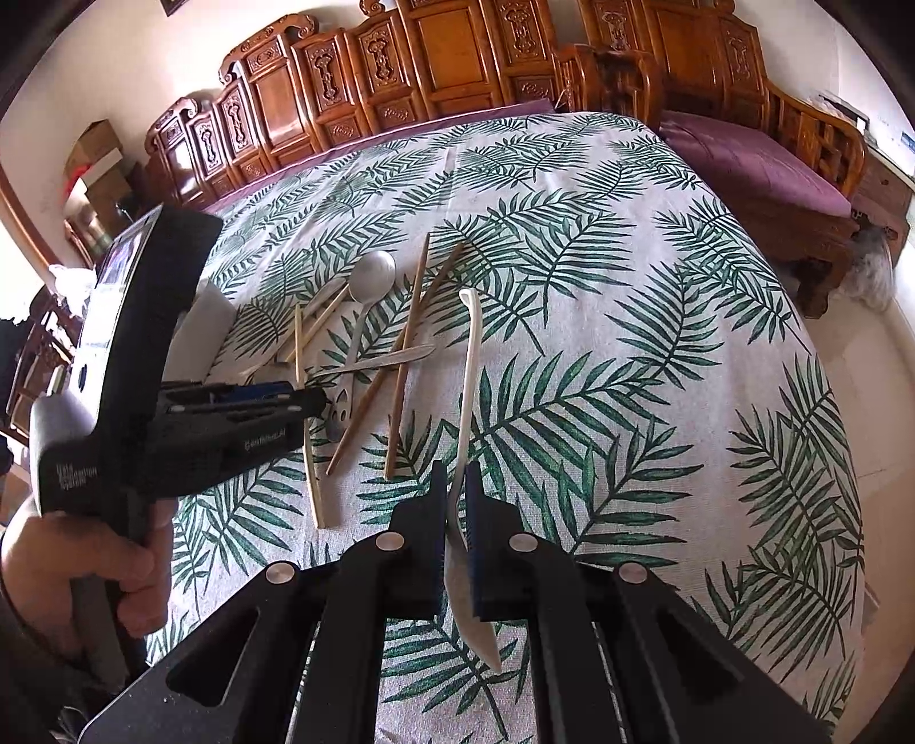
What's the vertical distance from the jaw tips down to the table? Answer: The drop is 4.5 cm.
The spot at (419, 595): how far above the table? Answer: Its height is 9.2 cm.
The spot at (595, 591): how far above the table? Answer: Its height is 8.1 cm.
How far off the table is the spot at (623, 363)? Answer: It's 0.0 cm up.
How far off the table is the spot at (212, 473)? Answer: Its height is 9.3 cm.
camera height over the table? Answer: It's 17.0 cm up.
